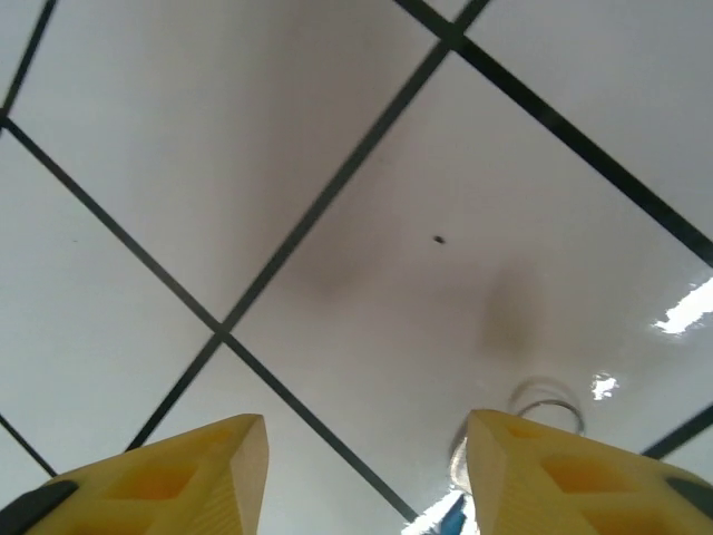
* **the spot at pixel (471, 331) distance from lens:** 109 millimeters.
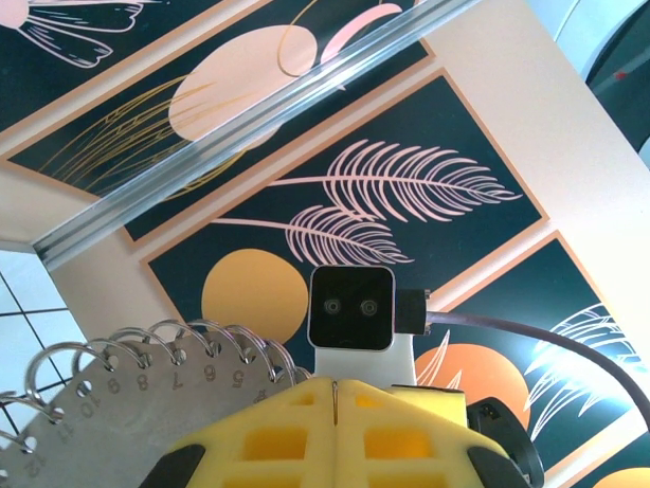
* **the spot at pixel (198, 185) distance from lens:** 721 millimeters.
